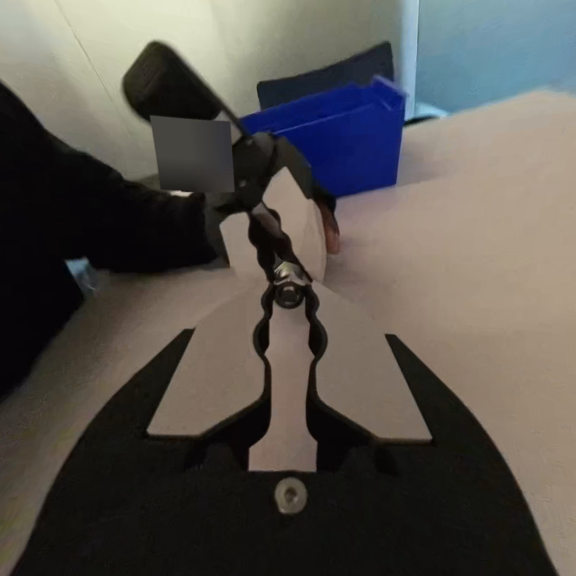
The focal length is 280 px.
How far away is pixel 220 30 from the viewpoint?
103.4cm

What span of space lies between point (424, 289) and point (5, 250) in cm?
38.2

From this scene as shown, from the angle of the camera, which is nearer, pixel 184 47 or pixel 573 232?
pixel 573 232

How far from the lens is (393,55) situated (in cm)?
107.4

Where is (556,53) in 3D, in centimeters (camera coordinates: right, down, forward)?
(46.2, -40.1, 49.4)

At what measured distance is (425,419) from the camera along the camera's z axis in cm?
6.3

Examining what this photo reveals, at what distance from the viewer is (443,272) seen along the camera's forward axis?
0.240m

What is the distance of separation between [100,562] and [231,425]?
3.0cm

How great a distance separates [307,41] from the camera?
3.491 ft

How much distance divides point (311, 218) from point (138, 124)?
4.432ft

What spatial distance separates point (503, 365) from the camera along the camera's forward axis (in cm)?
16.8

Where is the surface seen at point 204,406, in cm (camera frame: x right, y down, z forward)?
(-2.1, 2.9, 6.6)

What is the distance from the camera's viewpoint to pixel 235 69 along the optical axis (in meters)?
1.105

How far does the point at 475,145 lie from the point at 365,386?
1.595 ft

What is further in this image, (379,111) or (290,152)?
(379,111)

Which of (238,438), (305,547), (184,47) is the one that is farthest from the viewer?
(184,47)

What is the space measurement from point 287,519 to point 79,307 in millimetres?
405

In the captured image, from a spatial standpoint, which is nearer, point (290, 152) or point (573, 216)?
point (290, 152)

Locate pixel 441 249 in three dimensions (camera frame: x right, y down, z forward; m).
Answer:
(0.147, -0.035, 0.264)

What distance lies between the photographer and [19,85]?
3.599ft

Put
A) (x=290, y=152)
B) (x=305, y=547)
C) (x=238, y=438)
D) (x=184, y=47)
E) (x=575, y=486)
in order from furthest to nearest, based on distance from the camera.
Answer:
(x=184, y=47) > (x=290, y=152) > (x=575, y=486) > (x=238, y=438) > (x=305, y=547)

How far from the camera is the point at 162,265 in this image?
366 mm

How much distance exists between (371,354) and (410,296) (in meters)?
0.167
